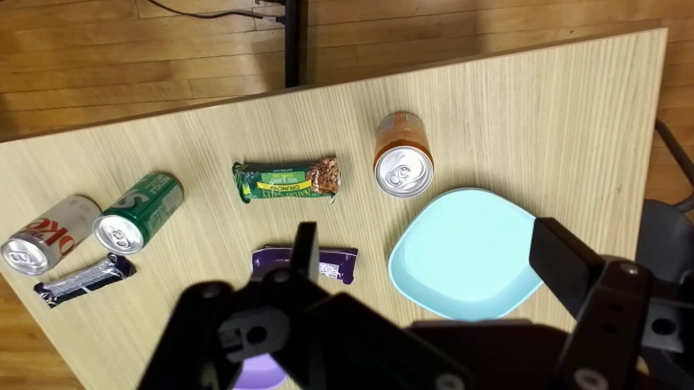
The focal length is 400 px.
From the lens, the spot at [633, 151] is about 44.5 cm away.
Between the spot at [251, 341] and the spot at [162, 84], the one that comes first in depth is the spot at [251, 341].
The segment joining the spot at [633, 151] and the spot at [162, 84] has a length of 119.7 cm.
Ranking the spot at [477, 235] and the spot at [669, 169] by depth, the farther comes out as the spot at [669, 169].
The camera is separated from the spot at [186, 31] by 112.2 cm.
